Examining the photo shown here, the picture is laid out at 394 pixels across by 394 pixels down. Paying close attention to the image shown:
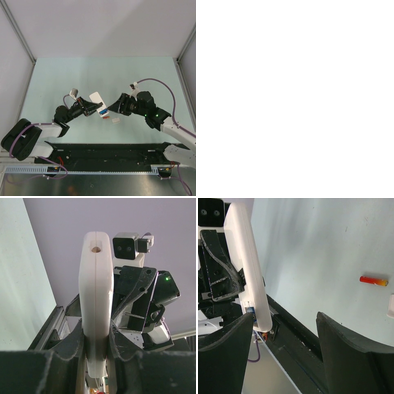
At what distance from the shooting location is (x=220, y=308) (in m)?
0.327

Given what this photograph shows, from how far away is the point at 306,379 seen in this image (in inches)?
15.45

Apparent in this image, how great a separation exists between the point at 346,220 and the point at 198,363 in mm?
337

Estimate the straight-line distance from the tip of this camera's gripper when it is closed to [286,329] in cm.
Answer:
31.6

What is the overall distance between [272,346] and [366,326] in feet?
1.058

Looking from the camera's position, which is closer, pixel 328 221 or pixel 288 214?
pixel 328 221

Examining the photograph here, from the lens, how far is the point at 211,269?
21.3 cm

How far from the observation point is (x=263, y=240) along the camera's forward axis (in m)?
0.562

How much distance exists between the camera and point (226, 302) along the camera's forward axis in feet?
1.068

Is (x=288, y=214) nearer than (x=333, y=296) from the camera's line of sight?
No

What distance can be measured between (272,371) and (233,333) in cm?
48.5

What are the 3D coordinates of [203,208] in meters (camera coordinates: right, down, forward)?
(-0.132, -0.126, 0.220)

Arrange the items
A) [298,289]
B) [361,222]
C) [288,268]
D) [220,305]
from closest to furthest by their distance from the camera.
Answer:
[361,222]
[220,305]
[298,289]
[288,268]

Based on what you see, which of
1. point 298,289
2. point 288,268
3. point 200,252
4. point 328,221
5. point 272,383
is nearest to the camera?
point 200,252

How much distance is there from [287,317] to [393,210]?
336mm

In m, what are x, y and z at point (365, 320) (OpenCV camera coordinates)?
(0.122, 0.043, 0.286)

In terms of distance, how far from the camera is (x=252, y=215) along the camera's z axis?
0.637m

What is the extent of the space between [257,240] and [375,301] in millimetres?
482

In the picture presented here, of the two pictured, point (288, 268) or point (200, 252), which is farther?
point (288, 268)

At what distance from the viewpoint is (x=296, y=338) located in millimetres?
424

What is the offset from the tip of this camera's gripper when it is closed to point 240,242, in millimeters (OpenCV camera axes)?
(-42, -69, 0)

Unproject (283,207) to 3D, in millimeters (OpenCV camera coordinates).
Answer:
(-38, -263, 472)

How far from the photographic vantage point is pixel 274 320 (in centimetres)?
49.8

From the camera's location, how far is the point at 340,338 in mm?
86

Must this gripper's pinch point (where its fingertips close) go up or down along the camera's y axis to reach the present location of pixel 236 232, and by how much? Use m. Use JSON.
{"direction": "up", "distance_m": 0.079}

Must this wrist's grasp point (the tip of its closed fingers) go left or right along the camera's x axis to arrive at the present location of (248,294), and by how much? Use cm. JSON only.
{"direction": "left", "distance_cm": 3.8}

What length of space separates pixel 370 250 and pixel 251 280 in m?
0.221
